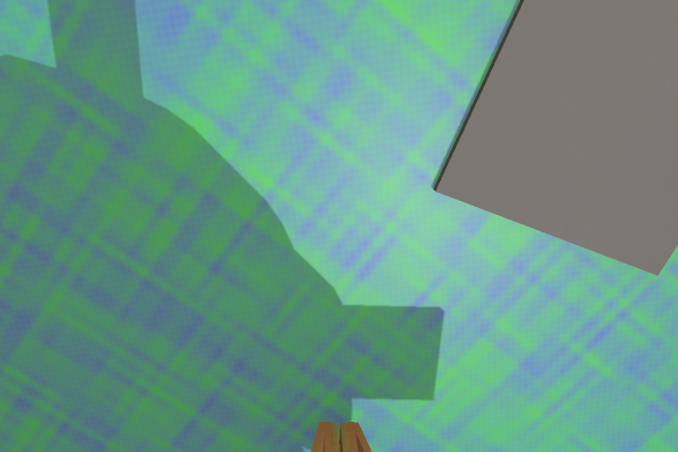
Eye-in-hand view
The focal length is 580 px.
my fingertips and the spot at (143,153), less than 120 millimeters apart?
Yes

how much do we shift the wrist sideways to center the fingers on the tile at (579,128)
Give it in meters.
0.046 meters to the right

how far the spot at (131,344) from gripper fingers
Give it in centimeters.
5.4 centimeters

